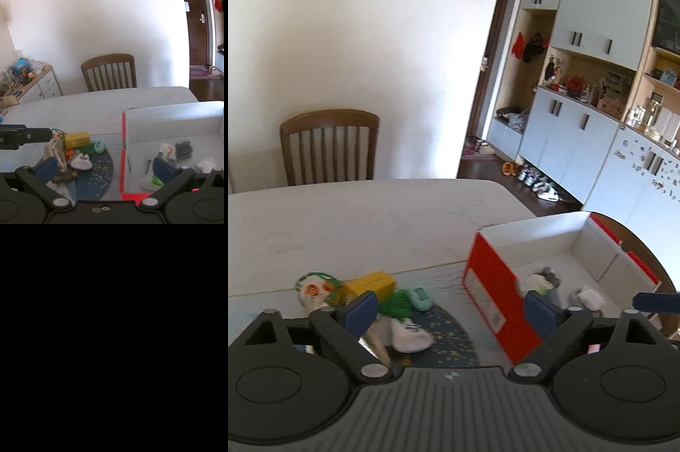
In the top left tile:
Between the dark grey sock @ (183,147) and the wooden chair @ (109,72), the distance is 1.049 m.
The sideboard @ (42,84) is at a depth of 1.151 m.
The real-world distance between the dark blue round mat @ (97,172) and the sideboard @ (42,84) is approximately 1.038 m.
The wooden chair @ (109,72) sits 1.271 m from the camera.
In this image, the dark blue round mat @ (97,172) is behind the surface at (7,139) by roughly 0.229 m.
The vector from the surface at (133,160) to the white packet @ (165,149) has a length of 0.093 m.
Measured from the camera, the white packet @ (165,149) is 0.295 m away.
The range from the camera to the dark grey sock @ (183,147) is 0.330 m.
